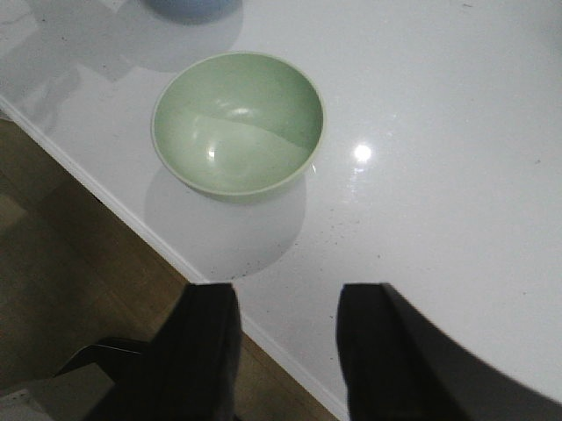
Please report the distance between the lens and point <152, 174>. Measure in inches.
about 15.0 in
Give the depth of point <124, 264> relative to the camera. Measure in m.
about 1.115 m
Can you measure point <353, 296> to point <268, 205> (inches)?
about 10.3 in
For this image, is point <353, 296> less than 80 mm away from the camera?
no
